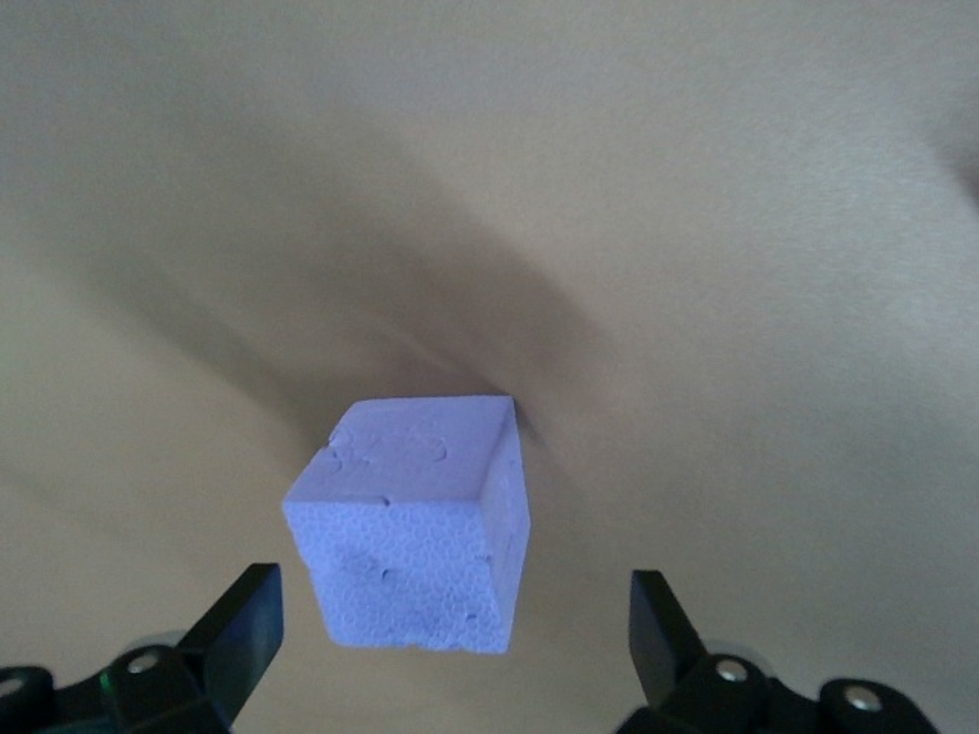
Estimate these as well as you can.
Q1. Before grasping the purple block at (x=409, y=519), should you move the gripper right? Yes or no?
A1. no

